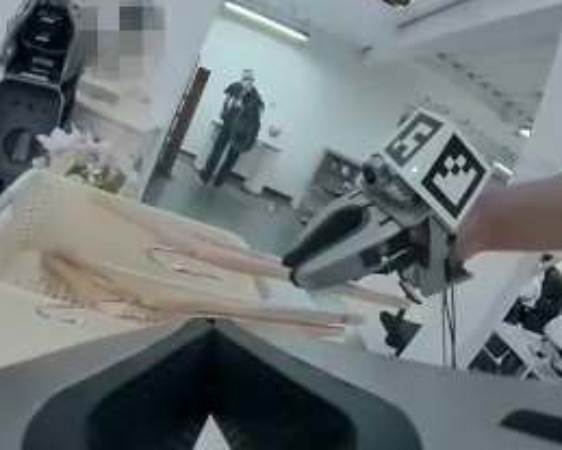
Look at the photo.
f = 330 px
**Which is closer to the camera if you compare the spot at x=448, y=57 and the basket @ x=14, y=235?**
basket @ x=14, y=235

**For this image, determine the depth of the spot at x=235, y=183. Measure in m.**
4.61

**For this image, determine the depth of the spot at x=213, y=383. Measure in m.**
0.11

